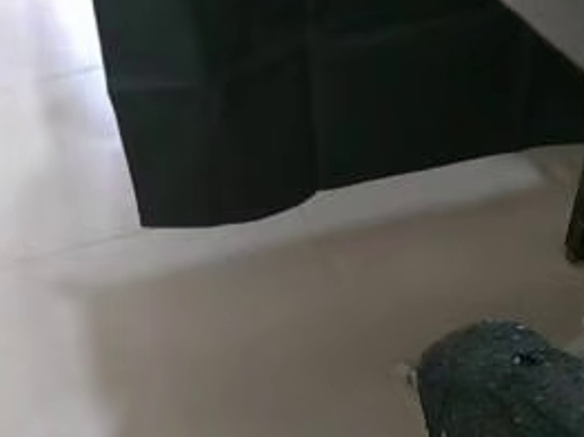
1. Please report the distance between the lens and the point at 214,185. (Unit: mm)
979
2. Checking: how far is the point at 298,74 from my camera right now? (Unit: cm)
95.5
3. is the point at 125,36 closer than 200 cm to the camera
yes
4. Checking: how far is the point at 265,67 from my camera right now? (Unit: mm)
928
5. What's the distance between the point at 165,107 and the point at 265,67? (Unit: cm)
10.7
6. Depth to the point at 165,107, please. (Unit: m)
0.927
